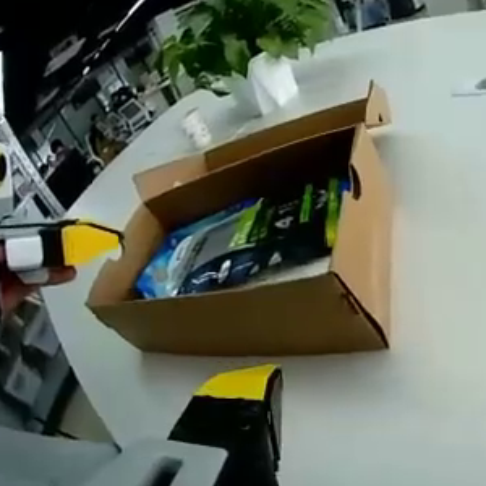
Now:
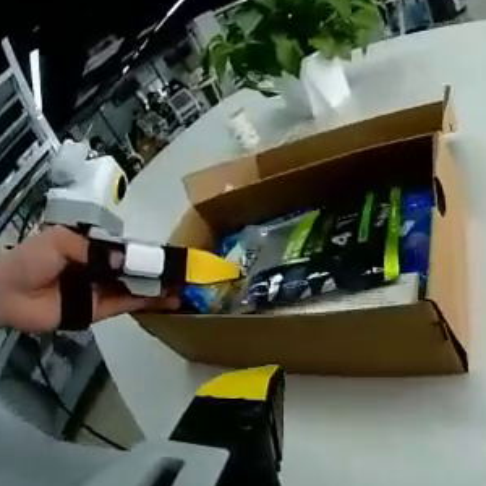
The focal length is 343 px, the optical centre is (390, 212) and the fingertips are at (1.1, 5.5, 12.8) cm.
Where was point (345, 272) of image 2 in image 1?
[290, 251]
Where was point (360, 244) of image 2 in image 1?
[302, 225]
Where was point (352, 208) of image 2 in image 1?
[292, 196]
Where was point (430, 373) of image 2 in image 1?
[353, 350]
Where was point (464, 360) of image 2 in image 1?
[382, 335]
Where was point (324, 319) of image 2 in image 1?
[247, 296]
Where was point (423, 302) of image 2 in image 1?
[329, 274]
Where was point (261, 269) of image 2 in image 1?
[209, 258]
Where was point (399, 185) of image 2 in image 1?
[335, 175]
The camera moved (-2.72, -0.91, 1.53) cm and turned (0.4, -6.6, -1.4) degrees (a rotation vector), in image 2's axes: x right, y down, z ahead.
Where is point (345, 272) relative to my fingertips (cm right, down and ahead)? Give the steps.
In image 1: (290, 251)
Lens distortion: too large to triangulate
Depth by eye: about 21.7 cm
Right of the camera = (x - centre x) * depth / focal length = (345 - 390) * 21.7 / 343 = -2.8 cm
Down from the camera = (y - centre y) * depth / focal length = (272 - 212) * 21.7 / 343 = 3.8 cm
From the fingertips = (right, down, depth) - fingertips = (-2.8, 3.8, 21.7) - (1.1, 5.5, 12.8) = (-3.9, -1.7, 8.9) cm
Would the fingertips close on that exact spot? no
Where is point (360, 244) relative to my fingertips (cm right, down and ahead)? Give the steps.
In image 1: (302, 225)
Lens distortion: too large to triangulate
Depth by eye: about 23.4 cm
Right of the camera = (x - centre x) * depth / focal length = (360 - 390) * 23.4 / 343 = -2.0 cm
Down from the camera = (y - centre y) * depth / focal length = (244 - 212) * 23.4 / 343 = 2.2 cm
From the fingertips = (right, down, depth) - fingertips = (-2.0, 2.2, 23.4) - (1.1, 5.5, 12.8) = (-3.1, -3.3, 10.6) cm
Would the fingertips close on that exact spot? no
